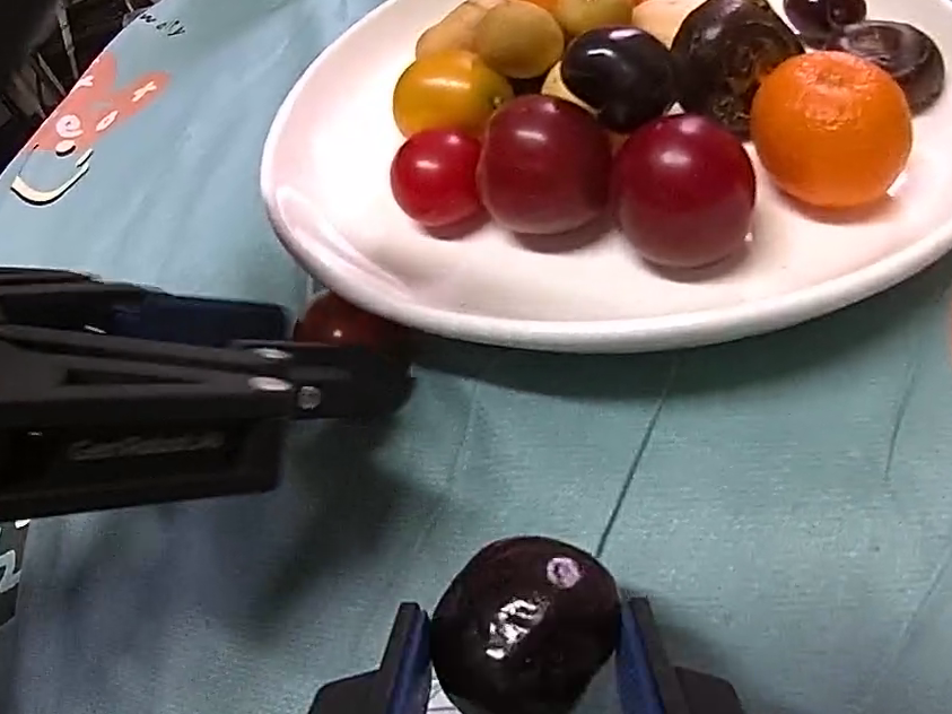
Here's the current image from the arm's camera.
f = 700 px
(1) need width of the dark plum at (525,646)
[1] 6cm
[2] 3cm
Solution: [2] 3cm
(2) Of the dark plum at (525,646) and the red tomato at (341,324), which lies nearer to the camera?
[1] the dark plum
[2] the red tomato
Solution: [1] the dark plum
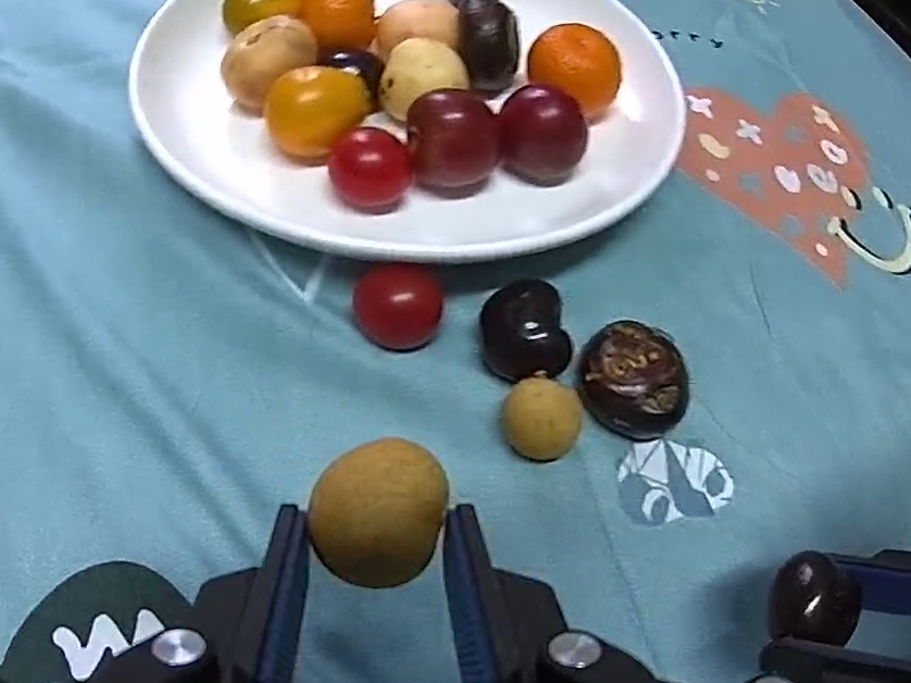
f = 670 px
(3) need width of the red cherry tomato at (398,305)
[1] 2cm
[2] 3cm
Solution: [2] 3cm
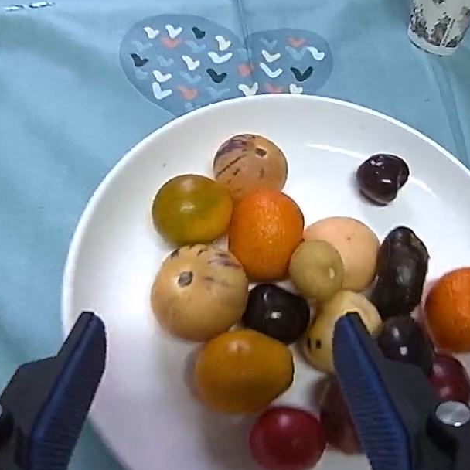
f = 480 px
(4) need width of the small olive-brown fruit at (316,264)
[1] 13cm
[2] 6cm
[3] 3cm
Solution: [3] 3cm
